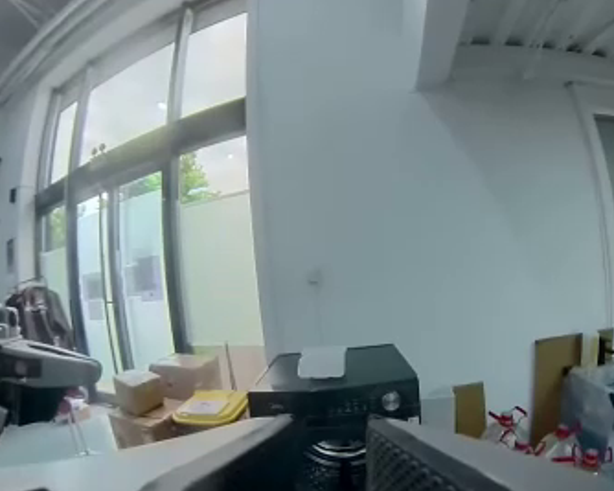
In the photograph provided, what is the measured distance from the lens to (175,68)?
2.564 metres

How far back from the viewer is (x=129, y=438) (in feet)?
4.378

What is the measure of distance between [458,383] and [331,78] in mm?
2182

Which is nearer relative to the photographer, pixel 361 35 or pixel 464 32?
pixel 464 32

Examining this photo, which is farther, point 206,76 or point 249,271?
point 206,76

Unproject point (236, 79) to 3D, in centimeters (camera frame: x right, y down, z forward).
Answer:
(-66.7, -153.8, 240.7)

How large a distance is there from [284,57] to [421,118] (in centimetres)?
111.6

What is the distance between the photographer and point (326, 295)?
5.527ft

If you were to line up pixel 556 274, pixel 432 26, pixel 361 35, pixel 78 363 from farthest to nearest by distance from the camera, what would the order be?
pixel 361 35 > pixel 556 274 > pixel 432 26 > pixel 78 363

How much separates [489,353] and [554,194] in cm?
110.3

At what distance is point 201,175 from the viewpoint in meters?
2.422

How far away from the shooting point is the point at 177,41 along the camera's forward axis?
2.636m

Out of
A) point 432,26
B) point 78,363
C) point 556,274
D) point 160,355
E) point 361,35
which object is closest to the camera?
point 78,363

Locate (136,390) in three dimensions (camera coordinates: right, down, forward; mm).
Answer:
(-1076, 867, 1453)

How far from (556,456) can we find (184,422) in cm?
195.3

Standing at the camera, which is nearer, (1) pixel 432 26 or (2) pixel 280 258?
(1) pixel 432 26

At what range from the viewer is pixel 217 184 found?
2354mm

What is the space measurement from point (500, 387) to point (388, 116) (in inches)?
73.57

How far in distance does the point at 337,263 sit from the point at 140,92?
2950mm

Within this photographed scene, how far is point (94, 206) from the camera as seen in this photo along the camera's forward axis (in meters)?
2.754

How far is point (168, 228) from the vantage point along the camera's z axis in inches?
94.74

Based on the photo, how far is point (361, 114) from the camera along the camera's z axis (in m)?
1.729

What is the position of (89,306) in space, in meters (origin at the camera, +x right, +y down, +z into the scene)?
(-2.464, 0.614, 2.676)
